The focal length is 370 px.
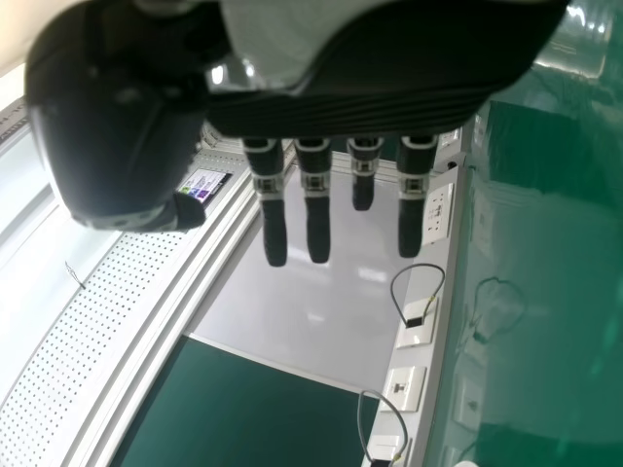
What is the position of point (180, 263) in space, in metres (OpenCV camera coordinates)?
(-0.378, 0.073, 0.870)

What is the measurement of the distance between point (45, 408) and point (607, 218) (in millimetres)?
906

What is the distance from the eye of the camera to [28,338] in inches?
25.86

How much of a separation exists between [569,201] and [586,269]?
6.6 centimetres

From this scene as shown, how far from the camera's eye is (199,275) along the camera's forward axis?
84.9 centimetres

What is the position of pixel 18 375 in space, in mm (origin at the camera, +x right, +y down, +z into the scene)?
(-702, 316, 596)

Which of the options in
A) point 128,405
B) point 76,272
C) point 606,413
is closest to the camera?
point 606,413

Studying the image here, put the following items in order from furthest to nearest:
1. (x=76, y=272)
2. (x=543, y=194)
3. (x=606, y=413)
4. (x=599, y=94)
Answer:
(x=76, y=272), (x=543, y=194), (x=599, y=94), (x=606, y=413)

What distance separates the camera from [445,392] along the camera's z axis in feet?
1.773

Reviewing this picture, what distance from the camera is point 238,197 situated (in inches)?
42.26

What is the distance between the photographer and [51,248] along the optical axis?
73.1 cm

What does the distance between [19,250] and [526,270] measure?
92.4cm

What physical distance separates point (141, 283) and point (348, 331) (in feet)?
1.651

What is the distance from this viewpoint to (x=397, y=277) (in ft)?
2.875

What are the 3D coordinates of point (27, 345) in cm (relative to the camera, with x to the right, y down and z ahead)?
(-70.5, 26.0, 64.9)

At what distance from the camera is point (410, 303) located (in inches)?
30.87

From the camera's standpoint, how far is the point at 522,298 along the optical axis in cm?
29.2

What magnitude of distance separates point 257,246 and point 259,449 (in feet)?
1.642

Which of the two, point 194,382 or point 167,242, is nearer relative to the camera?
point 194,382

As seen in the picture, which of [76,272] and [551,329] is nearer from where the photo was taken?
[551,329]

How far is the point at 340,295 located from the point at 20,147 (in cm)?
77.8

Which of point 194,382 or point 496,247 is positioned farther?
point 194,382

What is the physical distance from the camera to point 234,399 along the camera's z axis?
637mm
